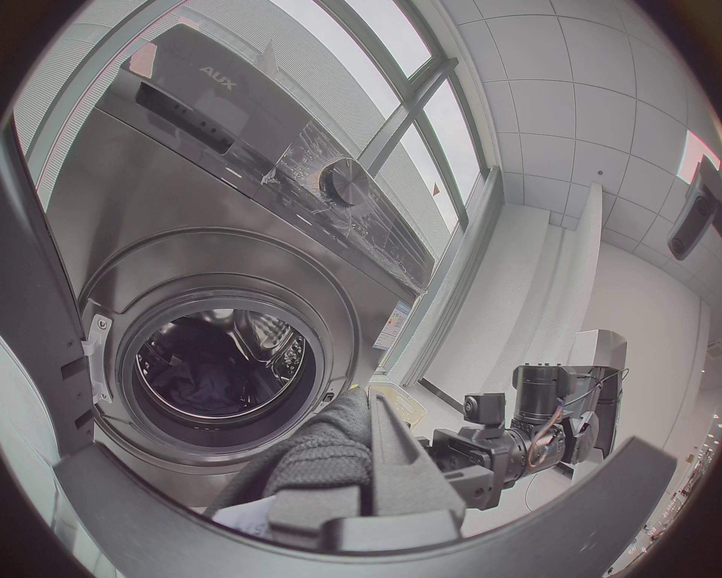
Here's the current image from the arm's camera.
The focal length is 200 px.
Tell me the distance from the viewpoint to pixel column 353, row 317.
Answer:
about 33 cm
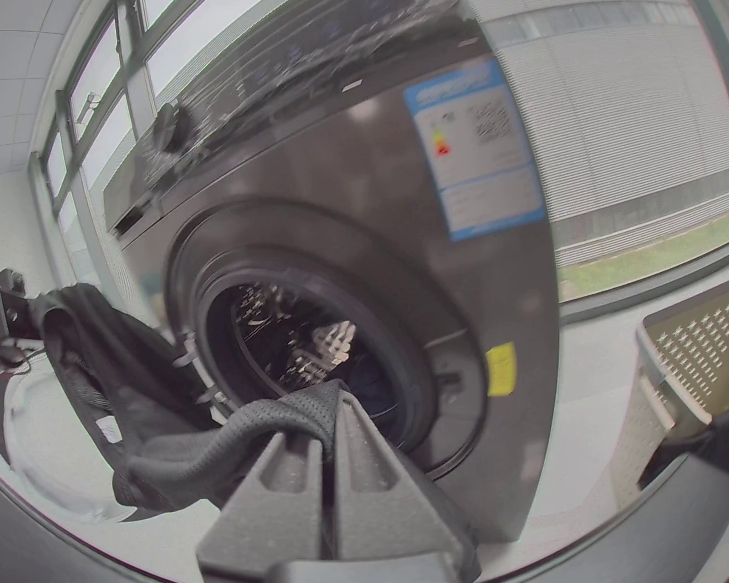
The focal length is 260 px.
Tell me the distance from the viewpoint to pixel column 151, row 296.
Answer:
about 35 cm
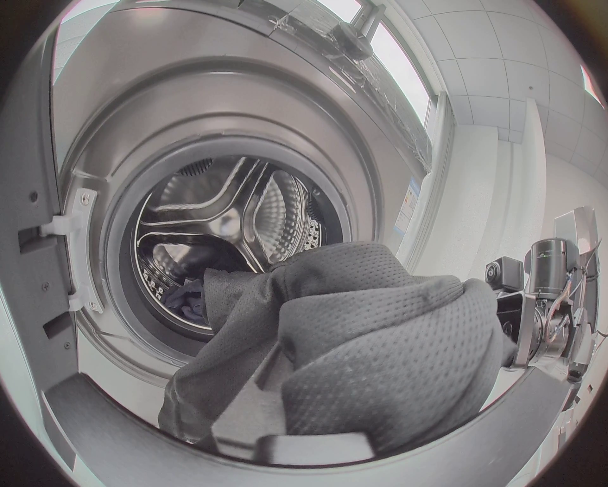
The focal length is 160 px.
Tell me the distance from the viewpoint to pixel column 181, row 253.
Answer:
about 38 cm
